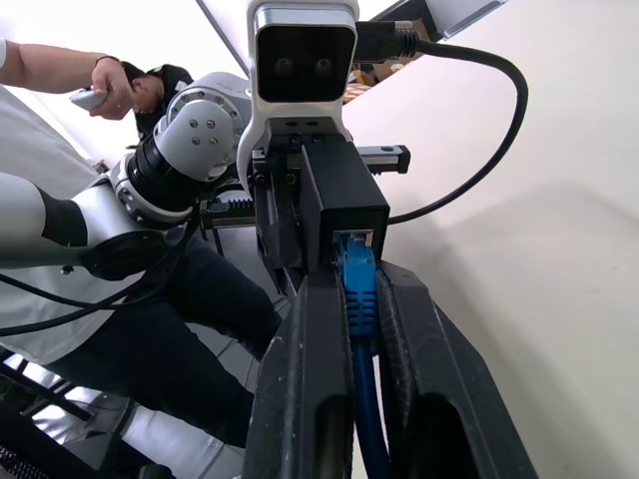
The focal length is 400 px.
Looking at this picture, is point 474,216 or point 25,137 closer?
point 474,216

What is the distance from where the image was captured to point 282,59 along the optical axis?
0.14 m

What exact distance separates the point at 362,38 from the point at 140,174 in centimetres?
19.2

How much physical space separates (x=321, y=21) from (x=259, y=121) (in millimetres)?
49

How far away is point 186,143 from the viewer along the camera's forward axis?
0.25 m

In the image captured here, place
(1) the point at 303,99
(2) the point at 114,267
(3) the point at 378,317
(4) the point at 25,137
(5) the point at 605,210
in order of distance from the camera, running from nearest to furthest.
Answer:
(3) the point at 378,317 < (1) the point at 303,99 < (5) the point at 605,210 < (2) the point at 114,267 < (4) the point at 25,137

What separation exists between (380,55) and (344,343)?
0.14m

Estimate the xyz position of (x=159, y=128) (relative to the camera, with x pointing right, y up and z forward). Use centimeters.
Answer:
(-10.3, 7.4, 26.1)

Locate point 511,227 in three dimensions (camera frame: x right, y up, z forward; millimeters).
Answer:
(128, 8, 255)

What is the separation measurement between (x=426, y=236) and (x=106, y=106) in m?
0.80

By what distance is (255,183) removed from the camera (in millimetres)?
175

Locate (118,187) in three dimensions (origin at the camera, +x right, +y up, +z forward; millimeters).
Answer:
(-145, 39, 289)

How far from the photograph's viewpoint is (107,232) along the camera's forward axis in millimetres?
295

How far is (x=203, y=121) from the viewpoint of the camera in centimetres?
24.4

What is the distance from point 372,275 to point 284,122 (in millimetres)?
103

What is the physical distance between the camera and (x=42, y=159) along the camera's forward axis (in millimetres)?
699

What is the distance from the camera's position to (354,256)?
0.10 meters

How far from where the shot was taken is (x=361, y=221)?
0.11 metres

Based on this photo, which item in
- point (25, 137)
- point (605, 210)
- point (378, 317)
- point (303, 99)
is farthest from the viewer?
point (25, 137)

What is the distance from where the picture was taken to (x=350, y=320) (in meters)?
0.08

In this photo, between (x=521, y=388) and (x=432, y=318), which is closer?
(x=432, y=318)

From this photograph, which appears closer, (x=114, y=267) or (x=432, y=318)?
(x=432, y=318)

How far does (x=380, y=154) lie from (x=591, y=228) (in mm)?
127
